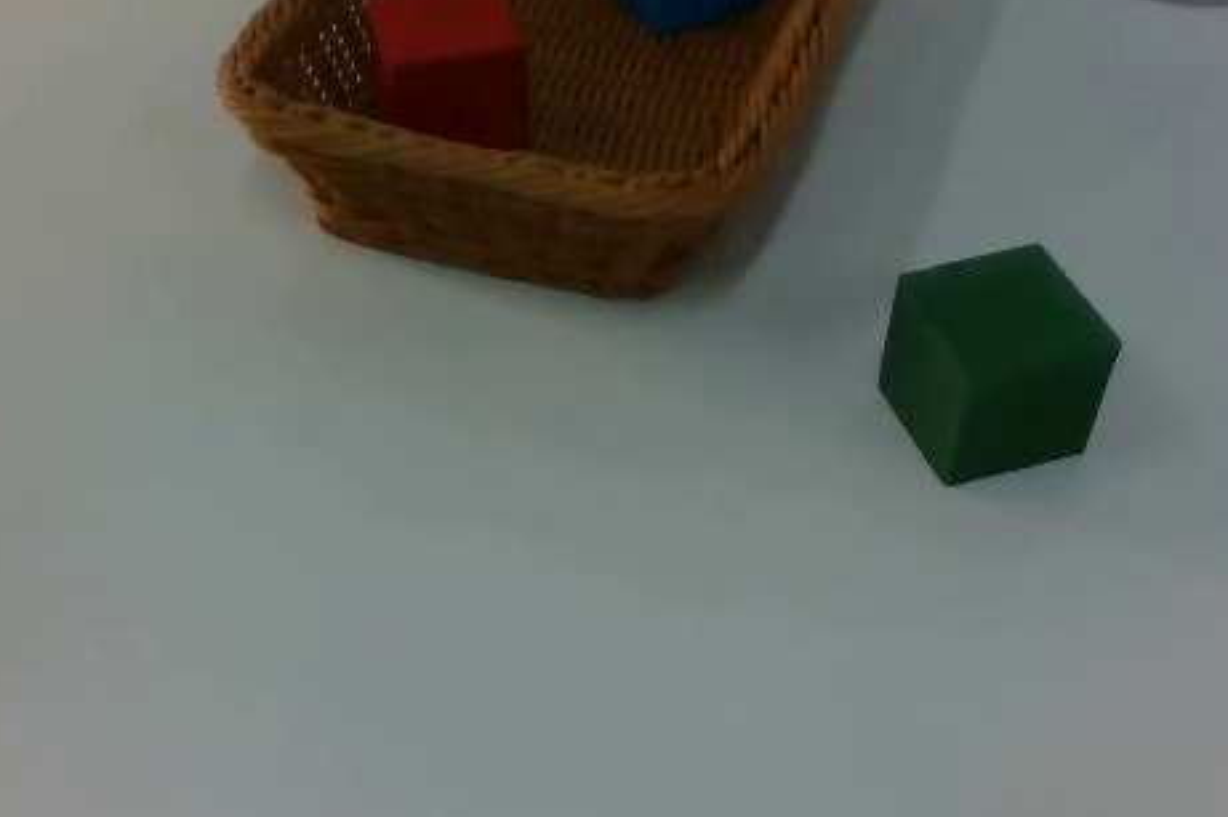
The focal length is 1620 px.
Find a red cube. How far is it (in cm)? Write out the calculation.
Location: (446, 38)
Opposite edges: (379, 79), (524, 58)
Apparent size = √((524 - 379)² + (79 - 58)²) = 147 px
True size ≈ 5.2 cm
Distance = focal length × true size / apparent size = 1620 × 5.2 / 147 = 57.3 cm
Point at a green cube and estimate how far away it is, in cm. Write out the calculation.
Location: (997, 363)
Opposite edges: (882, 391), (1114, 333)
Apparent size = √((1114 - 882)² + (391 - 333)²) = 239 px
True size ≈ 7.5 cm
Distance = focal length × true size / apparent size = 1620 × 7.5 / 239 = 50.8 cm
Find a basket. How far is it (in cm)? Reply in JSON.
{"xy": [659, 131], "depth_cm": 62.1}
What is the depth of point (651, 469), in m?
0.524
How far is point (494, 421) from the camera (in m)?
0.541
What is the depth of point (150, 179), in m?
0.631
